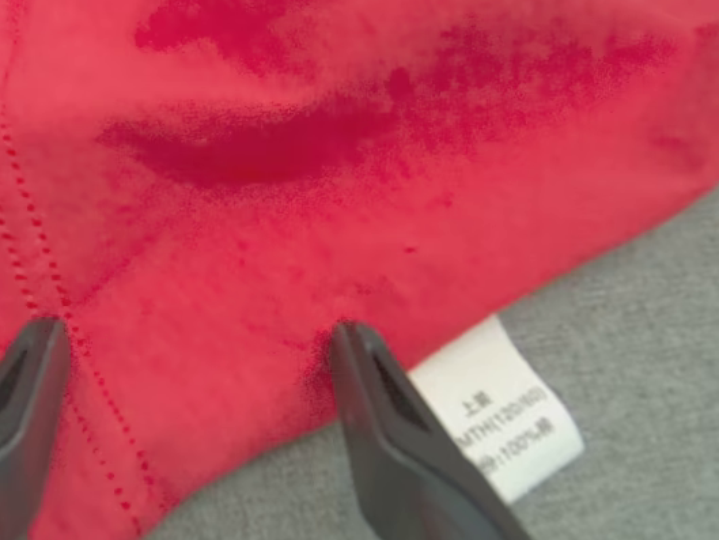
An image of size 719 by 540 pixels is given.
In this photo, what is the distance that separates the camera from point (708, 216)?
157 mm

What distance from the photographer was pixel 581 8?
14.4cm

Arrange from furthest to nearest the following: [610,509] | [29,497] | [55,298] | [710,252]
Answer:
[710,252]
[610,509]
[55,298]
[29,497]

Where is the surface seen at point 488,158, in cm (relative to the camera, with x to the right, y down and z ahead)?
(2.4, -2.1, 14.0)

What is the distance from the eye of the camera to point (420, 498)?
3.07 inches

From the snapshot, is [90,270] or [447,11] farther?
[447,11]

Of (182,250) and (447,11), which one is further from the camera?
(447,11)

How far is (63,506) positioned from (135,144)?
0.196 feet

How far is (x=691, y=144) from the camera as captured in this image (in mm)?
153

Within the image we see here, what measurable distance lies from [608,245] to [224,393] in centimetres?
8.0

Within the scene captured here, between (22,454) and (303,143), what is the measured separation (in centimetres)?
7.4

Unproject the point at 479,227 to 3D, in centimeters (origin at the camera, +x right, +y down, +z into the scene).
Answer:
(2.1, -0.8, 13.2)

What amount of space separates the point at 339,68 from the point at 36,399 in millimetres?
79

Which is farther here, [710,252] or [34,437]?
[710,252]

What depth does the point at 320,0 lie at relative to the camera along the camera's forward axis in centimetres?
12.3

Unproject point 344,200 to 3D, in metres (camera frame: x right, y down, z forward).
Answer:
(-0.003, -0.013, 0.125)

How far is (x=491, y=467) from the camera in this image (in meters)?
0.112

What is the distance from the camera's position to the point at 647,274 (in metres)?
0.145

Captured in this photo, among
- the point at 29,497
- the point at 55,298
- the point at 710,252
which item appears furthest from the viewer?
the point at 710,252

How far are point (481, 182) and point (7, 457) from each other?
10.1 cm

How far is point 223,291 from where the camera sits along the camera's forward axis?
0.357 ft

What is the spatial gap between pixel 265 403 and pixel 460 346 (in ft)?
0.123

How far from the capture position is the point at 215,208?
0.115 metres
